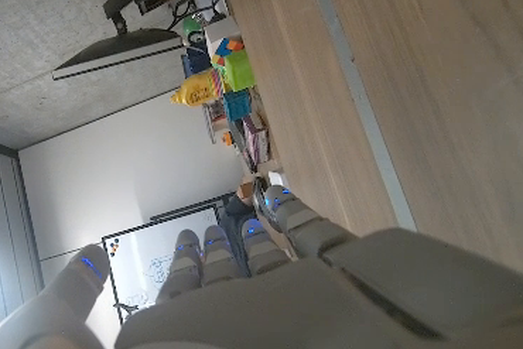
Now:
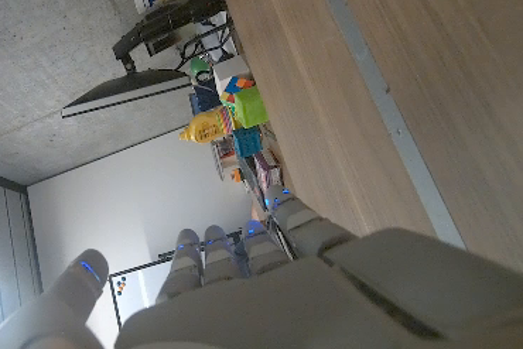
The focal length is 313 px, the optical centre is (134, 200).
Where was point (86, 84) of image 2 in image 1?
[76, 43]
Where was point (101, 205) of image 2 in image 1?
[93, 169]
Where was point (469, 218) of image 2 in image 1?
[408, 173]
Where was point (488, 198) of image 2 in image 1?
[421, 156]
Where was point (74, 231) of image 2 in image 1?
[67, 196]
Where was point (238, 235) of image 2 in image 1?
[228, 197]
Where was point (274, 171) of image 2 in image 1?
[261, 134]
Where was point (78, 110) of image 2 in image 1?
[70, 72]
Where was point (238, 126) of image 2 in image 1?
[228, 89]
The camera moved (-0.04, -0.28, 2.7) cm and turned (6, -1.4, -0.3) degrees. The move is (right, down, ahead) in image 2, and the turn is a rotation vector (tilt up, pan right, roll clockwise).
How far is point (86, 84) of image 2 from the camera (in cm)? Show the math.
Same point in image 1: (76, 43)
Lens distortion: small, but non-square pixels can throw off triangulation
Depth by eye ≈ 161.5 cm
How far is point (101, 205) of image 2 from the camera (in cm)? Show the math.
Same point in image 1: (93, 169)
Lens distortion: small
Without the rotation = (93, 169) rotated by (-6, 1.4, 0.3) degrees = (101, 202)
Parallax in y = 202 − 205 = -3 px, too small to triangulate
Depth by eye ≈ 237.2 cm
